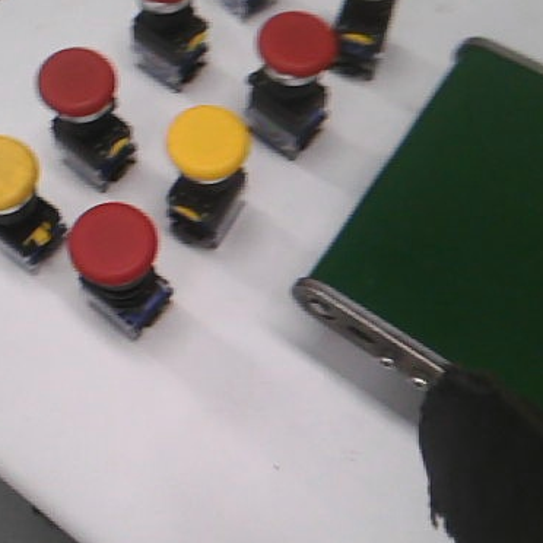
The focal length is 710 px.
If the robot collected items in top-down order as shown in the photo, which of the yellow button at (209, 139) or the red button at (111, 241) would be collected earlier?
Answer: the yellow button
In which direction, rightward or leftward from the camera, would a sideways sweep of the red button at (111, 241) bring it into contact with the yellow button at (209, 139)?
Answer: rightward
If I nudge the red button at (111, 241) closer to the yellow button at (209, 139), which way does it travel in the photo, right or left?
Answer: right
